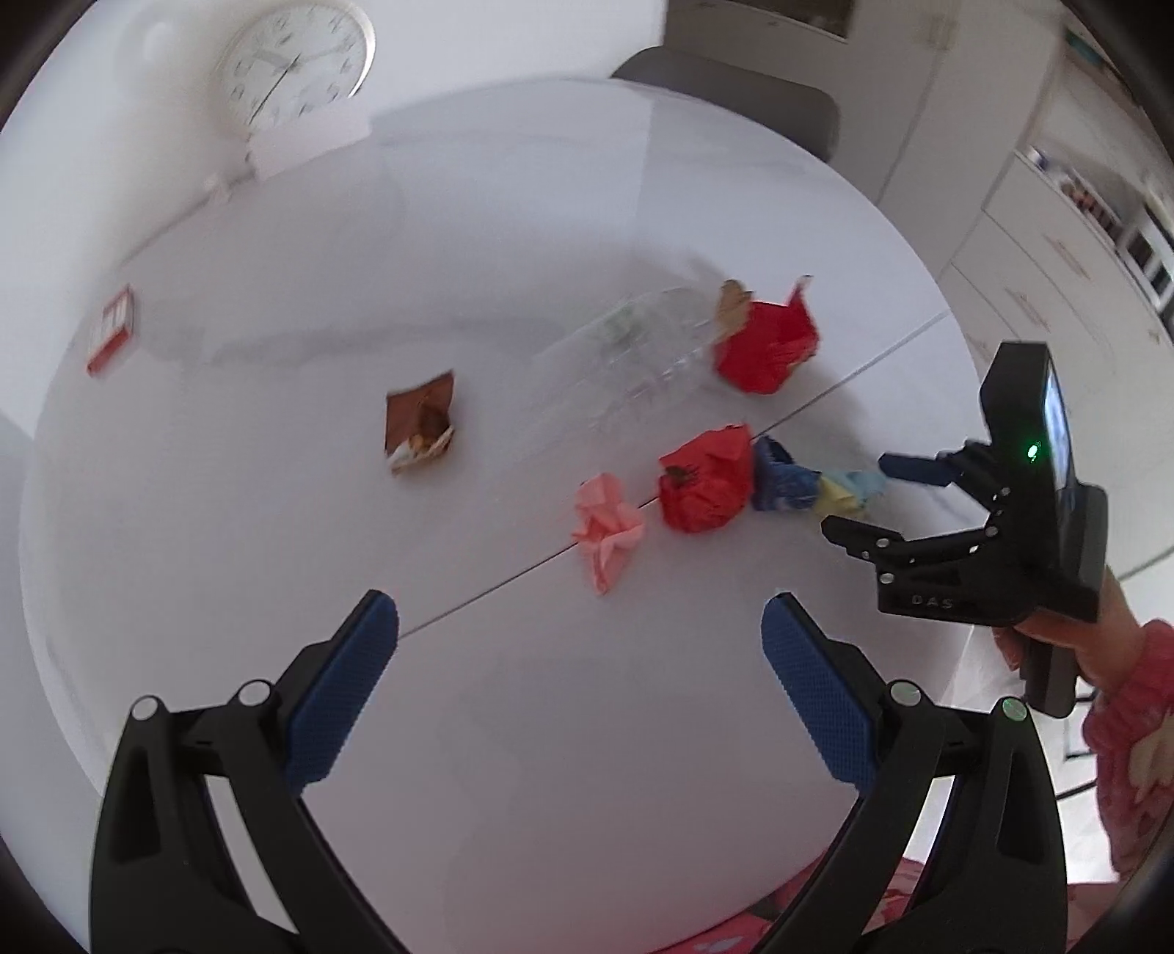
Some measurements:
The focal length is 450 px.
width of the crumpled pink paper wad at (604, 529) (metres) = 0.04
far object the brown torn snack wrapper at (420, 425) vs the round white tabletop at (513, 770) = brown torn snack wrapper
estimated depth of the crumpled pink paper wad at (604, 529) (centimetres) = 23
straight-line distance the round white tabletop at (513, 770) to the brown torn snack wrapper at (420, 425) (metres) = 0.20
